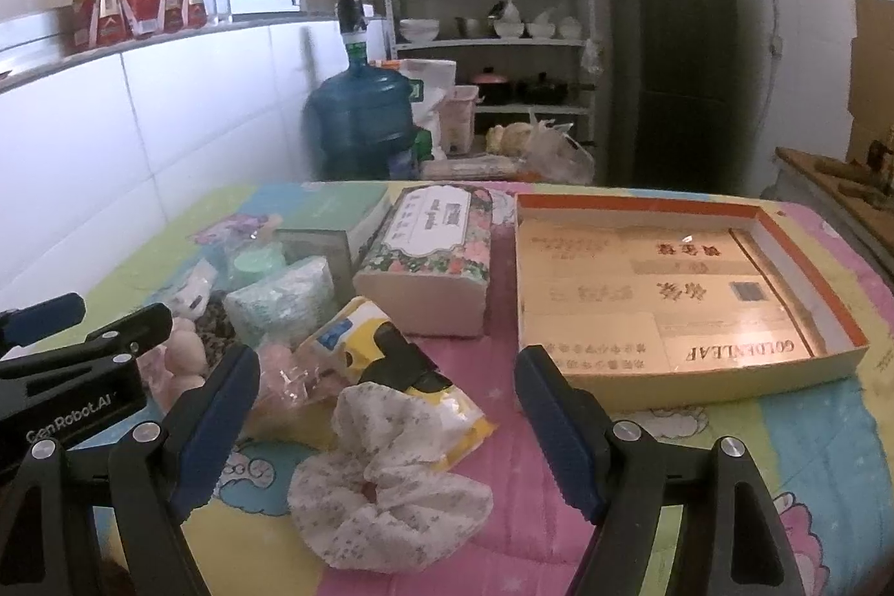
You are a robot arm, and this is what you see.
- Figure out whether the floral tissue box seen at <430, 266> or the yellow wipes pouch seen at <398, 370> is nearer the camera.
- The yellow wipes pouch, I think.
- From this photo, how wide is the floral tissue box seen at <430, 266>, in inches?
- Approximately 3.2 in.
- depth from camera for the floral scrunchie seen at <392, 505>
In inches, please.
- It's about 5.2 in away.
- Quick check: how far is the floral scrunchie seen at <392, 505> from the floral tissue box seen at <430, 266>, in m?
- approx 0.143 m
